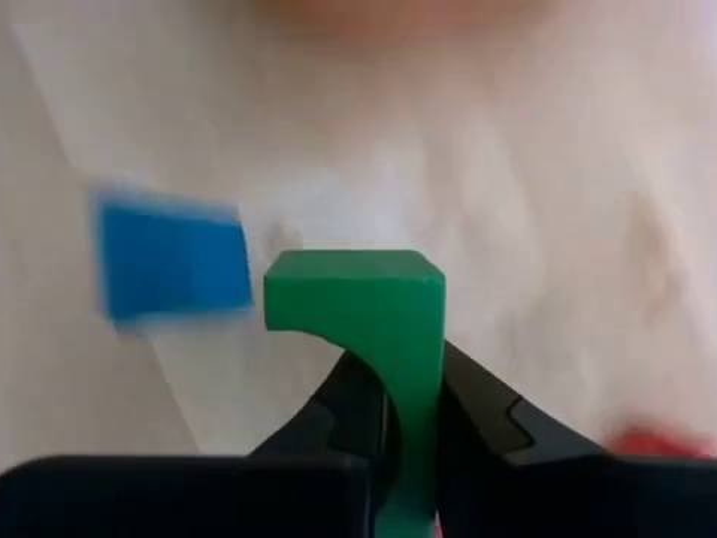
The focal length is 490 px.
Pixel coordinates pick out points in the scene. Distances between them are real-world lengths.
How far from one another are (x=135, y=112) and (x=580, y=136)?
0.158 metres

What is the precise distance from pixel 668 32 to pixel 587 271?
0.100 meters

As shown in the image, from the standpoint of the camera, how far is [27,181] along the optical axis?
0.497 feet

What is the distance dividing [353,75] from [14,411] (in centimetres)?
15.6

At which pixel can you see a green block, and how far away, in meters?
(374, 320), 0.078 meters

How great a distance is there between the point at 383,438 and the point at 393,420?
0.036ft

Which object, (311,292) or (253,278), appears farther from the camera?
(253,278)

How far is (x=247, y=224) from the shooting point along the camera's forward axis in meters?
0.161

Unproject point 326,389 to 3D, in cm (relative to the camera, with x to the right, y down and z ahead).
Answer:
(-0.5, 1.9, 7.7)

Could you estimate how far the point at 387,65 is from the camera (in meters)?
0.171

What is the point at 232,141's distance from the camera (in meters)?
0.161

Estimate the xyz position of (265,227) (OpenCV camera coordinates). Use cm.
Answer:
(-3.2, -1.4, 16.2)

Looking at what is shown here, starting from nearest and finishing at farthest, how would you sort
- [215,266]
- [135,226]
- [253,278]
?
[135,226], [215,266], [253,278]

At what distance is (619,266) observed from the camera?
7.09 inches

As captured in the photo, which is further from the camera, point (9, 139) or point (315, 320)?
point (9, 139)

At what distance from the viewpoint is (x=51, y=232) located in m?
0.152

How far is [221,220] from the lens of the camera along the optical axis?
0.475 ft

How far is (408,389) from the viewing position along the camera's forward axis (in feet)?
0.261
